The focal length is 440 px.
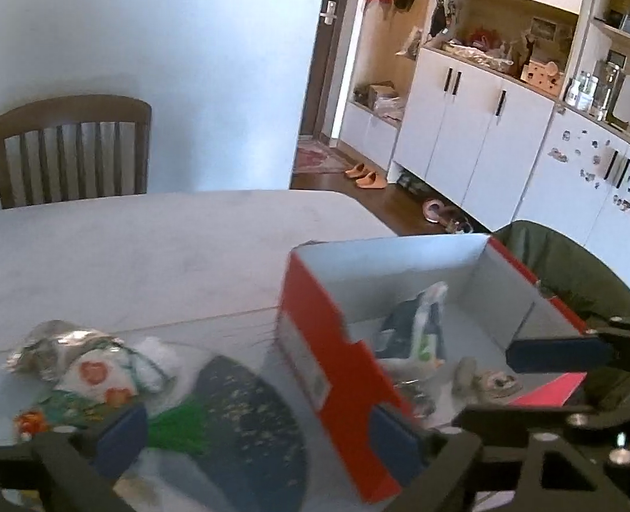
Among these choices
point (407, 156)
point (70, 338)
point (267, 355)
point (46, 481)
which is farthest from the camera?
point (407, 156)

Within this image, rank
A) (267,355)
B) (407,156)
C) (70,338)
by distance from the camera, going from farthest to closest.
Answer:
(407,156)
(267,355)
(70,338)

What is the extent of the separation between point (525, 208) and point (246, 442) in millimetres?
1905

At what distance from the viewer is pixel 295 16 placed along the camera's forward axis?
1176mm

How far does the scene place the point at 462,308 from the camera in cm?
51.5

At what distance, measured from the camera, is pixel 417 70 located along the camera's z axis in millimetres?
2298

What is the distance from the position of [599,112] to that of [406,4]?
1492 mm

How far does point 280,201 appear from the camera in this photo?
26.03 inches

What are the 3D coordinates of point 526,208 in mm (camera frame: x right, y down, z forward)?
(985, -239, 1866)

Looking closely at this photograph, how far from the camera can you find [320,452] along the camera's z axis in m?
0.325

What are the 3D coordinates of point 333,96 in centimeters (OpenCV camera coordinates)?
(14.6, -110.6, 289.7)

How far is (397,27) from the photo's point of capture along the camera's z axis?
2598 millimetres

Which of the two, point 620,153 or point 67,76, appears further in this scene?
point 620,153

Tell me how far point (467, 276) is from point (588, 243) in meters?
1.479

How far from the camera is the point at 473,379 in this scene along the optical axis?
412mm

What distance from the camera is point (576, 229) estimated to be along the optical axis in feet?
5.410

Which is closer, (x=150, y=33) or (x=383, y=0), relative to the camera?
(x=150, y=33)

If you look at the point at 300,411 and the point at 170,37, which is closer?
the point at 300,411

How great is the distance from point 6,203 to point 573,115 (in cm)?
205.9

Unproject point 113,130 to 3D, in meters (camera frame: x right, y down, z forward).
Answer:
(-0.505, -0.335, 1.012)

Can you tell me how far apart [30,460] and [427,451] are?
0.089 metres

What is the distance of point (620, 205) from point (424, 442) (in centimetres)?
183.7

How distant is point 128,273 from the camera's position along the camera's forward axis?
461 mm
